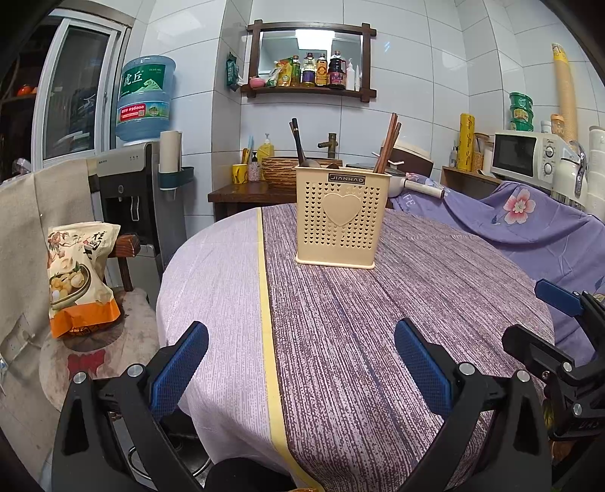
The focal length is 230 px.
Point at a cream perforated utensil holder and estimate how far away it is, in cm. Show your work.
Pixel: (339, 204)
Opposite edges: (297, 214), (382, 220)
Apparent span = √((382 − 297)² + (220 − 214)²) = 85 px
Real span ≈ 13.0 cm
Depth = focal length × real span / apparent span = 230 × 13.0 / 85 = 35.2 cm
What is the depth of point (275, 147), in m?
1.265
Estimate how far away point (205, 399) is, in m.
0.155
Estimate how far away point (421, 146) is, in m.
1.198
